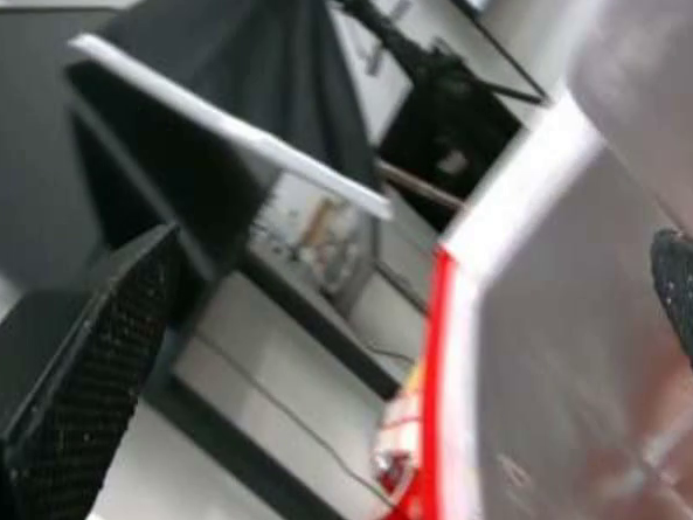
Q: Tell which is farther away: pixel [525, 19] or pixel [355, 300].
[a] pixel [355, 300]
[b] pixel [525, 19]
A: b
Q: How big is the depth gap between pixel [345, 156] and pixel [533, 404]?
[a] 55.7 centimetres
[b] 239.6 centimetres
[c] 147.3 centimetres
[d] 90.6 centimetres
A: d
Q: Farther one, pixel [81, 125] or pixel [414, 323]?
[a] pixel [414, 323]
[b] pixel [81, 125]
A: a
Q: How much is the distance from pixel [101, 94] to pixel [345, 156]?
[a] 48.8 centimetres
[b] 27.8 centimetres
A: a
